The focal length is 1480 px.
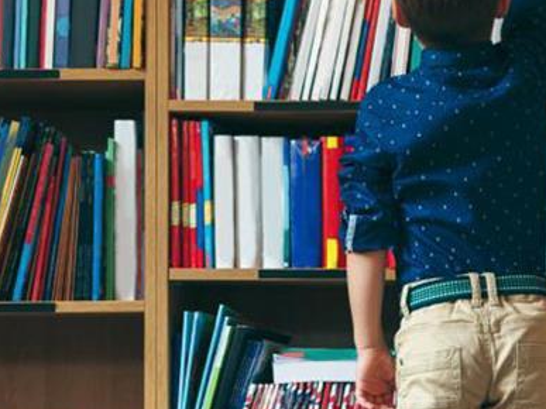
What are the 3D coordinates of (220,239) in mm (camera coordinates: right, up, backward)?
(-100, -67, -2885)

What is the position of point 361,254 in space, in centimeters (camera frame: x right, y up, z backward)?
(15, -8, -244)

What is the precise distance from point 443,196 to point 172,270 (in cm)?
72

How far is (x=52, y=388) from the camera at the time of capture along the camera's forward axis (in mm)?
3258

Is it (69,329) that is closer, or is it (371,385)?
(371,385)

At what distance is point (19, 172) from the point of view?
2.91 m

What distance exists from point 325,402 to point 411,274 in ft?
1.59

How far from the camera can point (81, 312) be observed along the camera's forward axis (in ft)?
9.50

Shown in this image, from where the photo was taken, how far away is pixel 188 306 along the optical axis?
308 cm

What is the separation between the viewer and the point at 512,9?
7.95ft

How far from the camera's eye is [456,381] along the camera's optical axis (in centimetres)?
226

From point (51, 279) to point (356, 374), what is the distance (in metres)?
0.64

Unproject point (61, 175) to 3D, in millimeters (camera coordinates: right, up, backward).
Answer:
(-406, 55, -2924)

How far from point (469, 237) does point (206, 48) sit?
80 cm

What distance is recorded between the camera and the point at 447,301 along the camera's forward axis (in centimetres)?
230

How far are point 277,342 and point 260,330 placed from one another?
0.06m

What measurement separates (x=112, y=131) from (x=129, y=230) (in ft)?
1.47

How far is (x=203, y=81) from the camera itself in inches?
114

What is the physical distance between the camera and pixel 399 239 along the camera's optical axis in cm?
246
